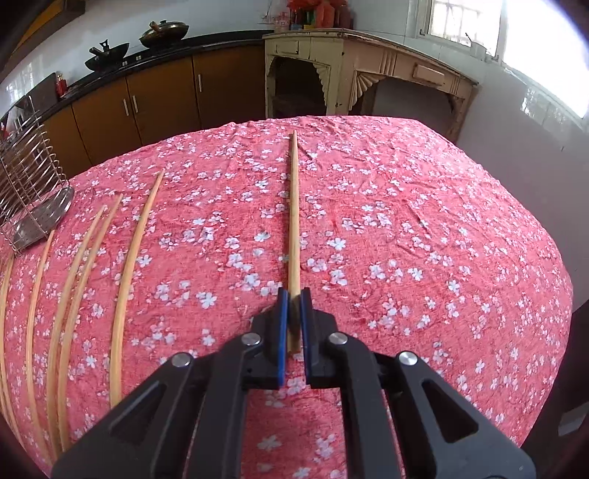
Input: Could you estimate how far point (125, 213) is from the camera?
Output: Approx. 16.5 centimeters.
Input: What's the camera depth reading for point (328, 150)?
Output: Approx. 24.9 centimeters.
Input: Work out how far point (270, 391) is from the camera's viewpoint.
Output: Approx. 9.3 centimeters.
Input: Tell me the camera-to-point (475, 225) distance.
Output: Approx. 18.5 centimeters.
